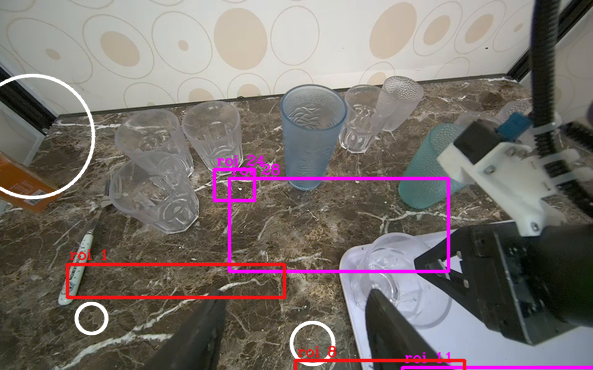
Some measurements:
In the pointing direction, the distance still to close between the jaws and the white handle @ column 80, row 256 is 15 centimeters.
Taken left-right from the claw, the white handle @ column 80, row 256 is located 28 centimeters left.
